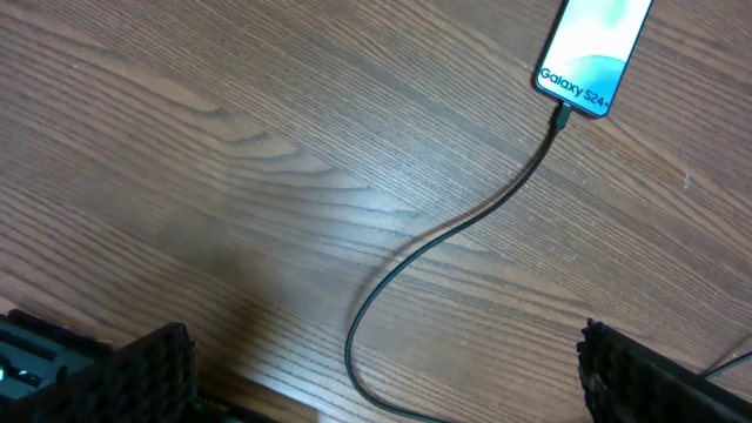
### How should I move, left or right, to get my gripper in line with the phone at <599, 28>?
right

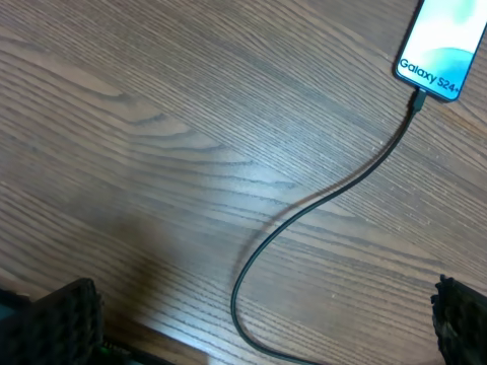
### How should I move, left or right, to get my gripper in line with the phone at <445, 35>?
right

